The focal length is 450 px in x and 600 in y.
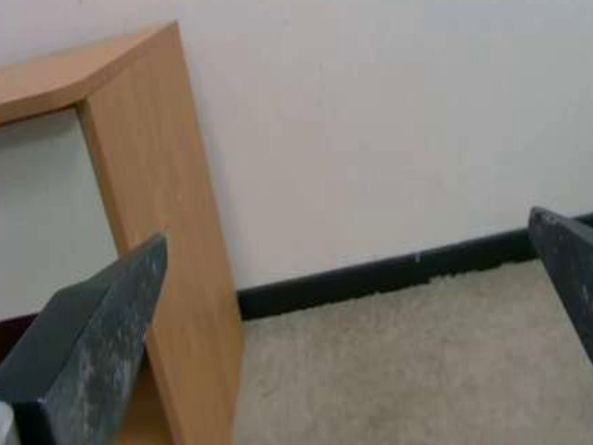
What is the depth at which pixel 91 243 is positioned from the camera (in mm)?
452

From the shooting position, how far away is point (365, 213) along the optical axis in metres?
0.85

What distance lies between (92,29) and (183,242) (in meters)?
0.34

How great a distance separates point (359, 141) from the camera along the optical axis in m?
0.80

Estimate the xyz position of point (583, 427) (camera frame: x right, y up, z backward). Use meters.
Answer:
(0.391, -0.210, -0.604)

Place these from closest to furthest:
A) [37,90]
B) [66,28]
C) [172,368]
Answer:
1. [37,90]
2. [172,368]
3. [66,28]

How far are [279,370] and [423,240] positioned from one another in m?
0.33

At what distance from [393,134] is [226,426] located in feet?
1.50

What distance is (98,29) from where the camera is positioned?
2.398 ft

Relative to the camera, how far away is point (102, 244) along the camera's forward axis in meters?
0.45

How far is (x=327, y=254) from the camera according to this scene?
0.88 m

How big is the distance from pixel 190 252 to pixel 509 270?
0.62 m

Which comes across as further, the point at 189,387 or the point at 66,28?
the point at 66,28

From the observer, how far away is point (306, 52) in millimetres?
747

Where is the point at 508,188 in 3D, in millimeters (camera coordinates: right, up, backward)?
(401, 48, -830)

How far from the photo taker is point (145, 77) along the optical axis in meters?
0.54

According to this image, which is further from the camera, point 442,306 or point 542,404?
point 442,306

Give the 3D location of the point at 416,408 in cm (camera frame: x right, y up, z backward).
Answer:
(18.3, -21.1, -68.6)

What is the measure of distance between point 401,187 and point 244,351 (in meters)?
0.37

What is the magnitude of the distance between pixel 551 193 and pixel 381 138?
13.48 inches

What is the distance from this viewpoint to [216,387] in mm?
671

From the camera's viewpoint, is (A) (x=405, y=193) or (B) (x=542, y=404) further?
(A) (x=405, y=193)

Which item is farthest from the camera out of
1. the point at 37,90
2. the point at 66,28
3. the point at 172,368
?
the point at 66,28
